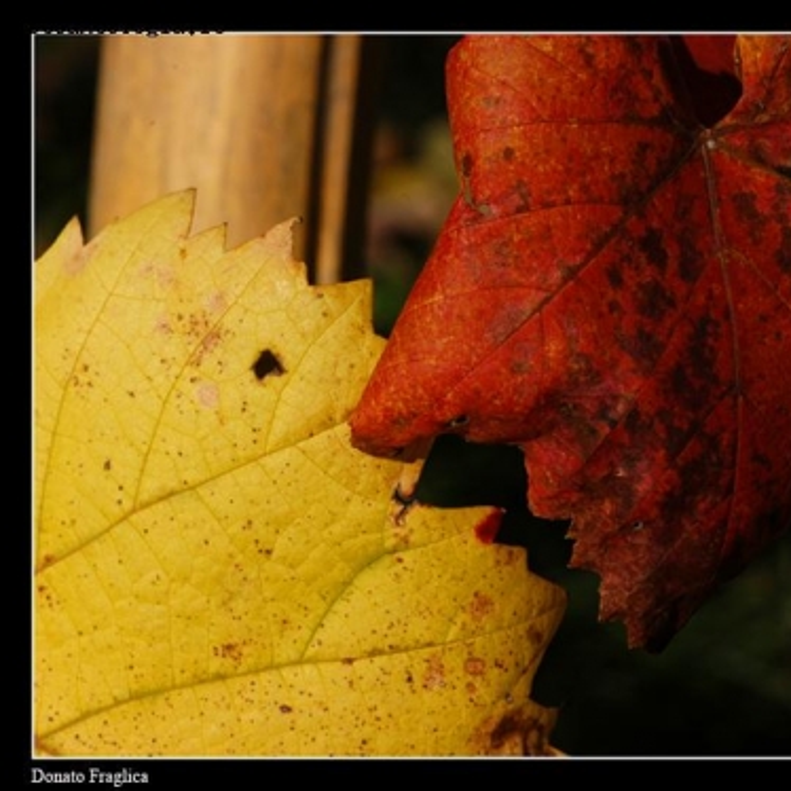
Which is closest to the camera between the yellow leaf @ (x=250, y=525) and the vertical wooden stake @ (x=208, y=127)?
The yellow leaf.
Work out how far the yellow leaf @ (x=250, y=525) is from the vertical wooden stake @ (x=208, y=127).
3.8 in.
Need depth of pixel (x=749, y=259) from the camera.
12.3 in.
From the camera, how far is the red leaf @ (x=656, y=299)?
12.0 in.
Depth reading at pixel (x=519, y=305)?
11.6 in.
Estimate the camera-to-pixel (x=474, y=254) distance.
11.6 in.
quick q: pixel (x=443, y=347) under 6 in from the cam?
Nope.
